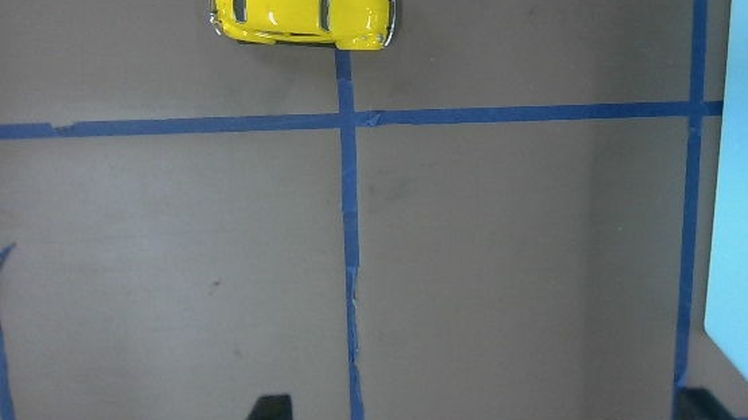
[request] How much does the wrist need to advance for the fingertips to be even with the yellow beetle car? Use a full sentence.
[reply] Depth-wise, along the approach, the yellow beetle car lies in front of the fingers by 8.8 inches.
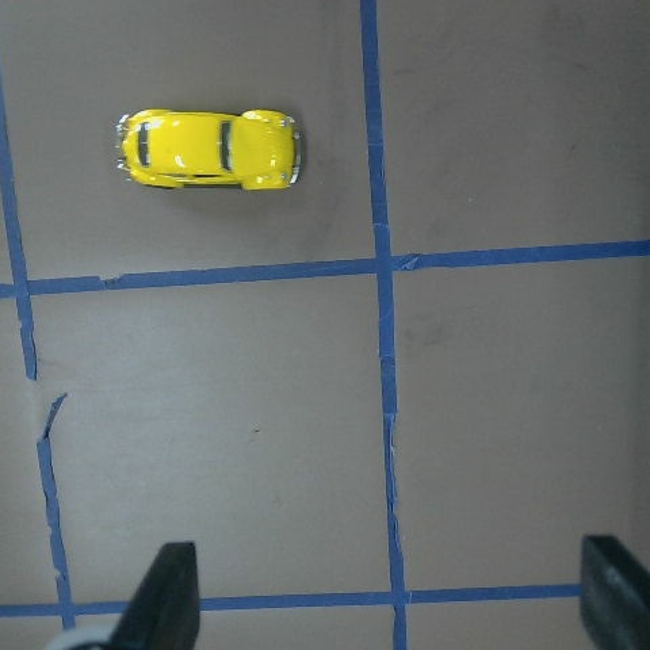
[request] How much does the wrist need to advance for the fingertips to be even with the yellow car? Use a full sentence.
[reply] Depth-wise, along the approach, the yellow car lies in front of the fingers by 9.3 inches.
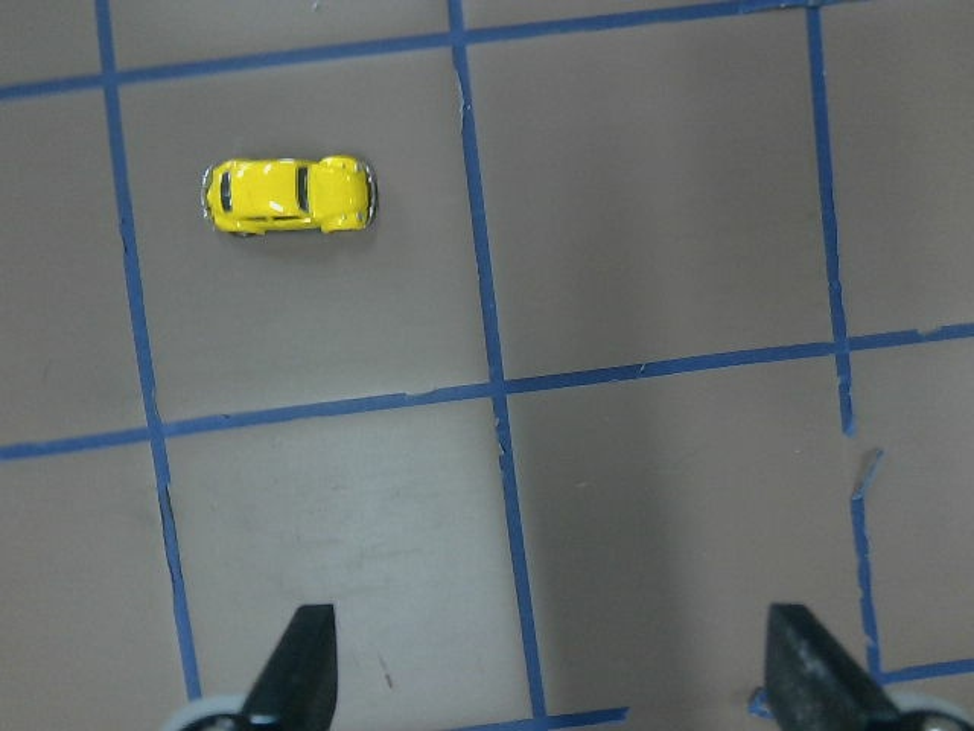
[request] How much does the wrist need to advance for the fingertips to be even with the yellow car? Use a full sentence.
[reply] Depth-wise, along the approach, the yellow car lies in front of the fingers by 11.3 inches.
